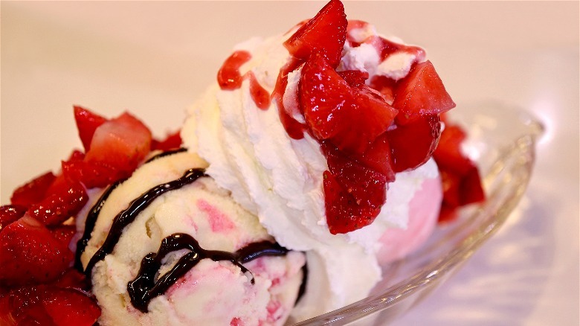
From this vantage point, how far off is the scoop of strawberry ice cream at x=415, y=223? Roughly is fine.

23 centimeters

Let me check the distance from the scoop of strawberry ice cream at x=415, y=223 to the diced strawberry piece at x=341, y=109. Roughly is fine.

6 centimeters

